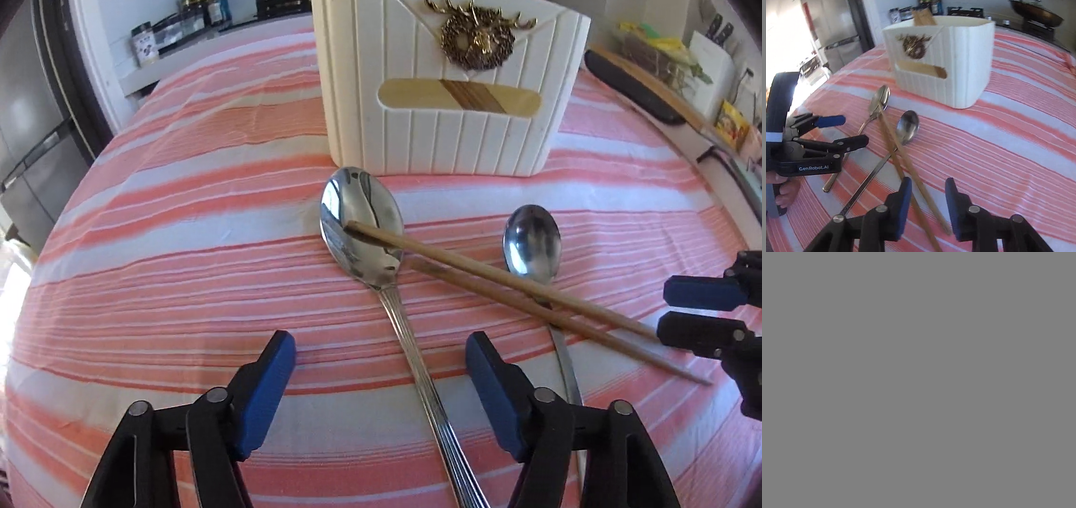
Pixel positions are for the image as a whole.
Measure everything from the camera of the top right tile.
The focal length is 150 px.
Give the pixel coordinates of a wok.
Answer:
(1035, 14)

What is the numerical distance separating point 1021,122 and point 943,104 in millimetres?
127

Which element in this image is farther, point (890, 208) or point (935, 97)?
point (935, 97)

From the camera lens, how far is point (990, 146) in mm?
167

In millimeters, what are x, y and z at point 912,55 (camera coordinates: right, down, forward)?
(-13, -102, 192)

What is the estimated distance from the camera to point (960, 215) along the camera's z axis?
2.69 inches

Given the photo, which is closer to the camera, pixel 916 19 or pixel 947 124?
pixel 947 124

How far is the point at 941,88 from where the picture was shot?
8.20 inches

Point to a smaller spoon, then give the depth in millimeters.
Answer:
[907,126], 191 millimeters

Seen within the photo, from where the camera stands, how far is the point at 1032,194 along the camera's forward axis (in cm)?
11.5

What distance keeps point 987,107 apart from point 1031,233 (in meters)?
0.198

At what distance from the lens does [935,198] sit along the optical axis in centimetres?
13.8

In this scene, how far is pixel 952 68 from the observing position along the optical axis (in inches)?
6.77

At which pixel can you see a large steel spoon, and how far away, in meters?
(879,99), 0.247 meters

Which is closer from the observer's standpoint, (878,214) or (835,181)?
(878,214)

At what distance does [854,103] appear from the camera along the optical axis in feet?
0.929

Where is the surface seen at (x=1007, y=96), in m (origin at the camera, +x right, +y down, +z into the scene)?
(0.153, -0.057, 0.224)

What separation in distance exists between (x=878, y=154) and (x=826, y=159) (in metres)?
0.076

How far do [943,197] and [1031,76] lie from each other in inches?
13.18

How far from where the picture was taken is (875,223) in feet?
0.196

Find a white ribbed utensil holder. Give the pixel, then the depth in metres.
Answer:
(954, 68), 0.170 metres
